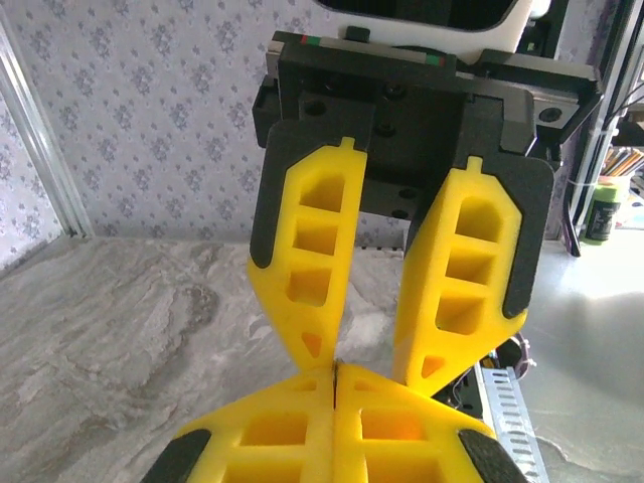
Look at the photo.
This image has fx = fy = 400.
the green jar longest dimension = 4.2 inches.
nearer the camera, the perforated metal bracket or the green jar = The perforated metal bracket.
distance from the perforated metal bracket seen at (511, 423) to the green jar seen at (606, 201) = 17.7 inches.
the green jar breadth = 1.8 inches.
